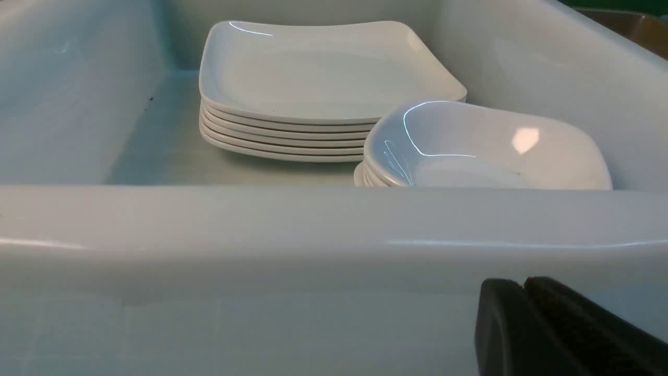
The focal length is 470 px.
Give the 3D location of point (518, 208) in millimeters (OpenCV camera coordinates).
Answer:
(56, 5, 144)

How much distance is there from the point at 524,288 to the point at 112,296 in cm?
10.6

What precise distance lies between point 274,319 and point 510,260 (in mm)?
69

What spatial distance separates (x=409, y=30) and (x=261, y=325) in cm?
46.9

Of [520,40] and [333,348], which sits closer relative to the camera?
[333,348]

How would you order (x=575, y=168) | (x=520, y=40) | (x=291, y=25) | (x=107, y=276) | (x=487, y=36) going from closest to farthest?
(x=107, y=276) < (x=575, y=168) < (x=520, y=40) < (x=487, y=36) < (x=291, y=25)

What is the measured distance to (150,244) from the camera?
12.5cm

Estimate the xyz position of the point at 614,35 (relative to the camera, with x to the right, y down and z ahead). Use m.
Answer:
(0.185, -0.105, 0.314)

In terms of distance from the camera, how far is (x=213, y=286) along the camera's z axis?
0.128m

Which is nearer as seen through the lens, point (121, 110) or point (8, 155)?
point (8, 155)

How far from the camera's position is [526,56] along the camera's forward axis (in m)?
0.386

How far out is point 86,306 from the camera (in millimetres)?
129

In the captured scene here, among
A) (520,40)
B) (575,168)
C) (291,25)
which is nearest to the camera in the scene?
(575,168)

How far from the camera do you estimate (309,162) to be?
1.371 feet

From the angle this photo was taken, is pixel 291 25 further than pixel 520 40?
Yes

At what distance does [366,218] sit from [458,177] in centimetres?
13.5

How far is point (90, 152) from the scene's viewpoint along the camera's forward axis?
1.205 feet

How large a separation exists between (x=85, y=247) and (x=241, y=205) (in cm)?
4.1

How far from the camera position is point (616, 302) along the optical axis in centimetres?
14.1

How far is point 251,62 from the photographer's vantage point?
460 millimetres

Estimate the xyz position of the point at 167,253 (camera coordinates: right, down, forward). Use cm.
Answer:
(-4.4, 1.6, 12.4)

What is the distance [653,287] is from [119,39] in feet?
1.488

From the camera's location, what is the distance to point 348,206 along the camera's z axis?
5.48 inches
